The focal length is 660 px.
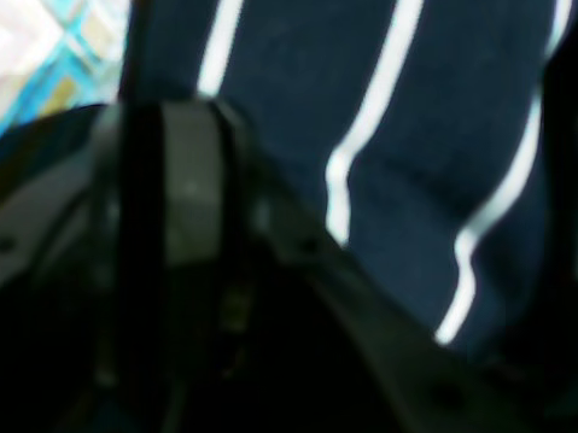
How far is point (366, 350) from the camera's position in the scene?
72mm

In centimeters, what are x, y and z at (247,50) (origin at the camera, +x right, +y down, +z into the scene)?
(-0.8, -3.3, 12.7)

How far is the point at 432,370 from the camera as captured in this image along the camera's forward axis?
0.232 ft

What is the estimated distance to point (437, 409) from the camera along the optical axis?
6.6cm

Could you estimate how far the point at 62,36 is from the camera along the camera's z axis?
0.108 meters

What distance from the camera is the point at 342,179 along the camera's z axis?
15.0 centimetres

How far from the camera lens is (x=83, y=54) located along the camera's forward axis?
11.2 cm

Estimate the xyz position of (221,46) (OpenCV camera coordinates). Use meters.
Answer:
(-0.013, -0.033, 0.124)

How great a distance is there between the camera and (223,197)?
0.092m

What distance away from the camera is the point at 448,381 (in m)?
0.070

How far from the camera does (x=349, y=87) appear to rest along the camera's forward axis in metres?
0.145

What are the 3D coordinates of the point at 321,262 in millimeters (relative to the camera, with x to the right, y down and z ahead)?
(4, 6, 84)
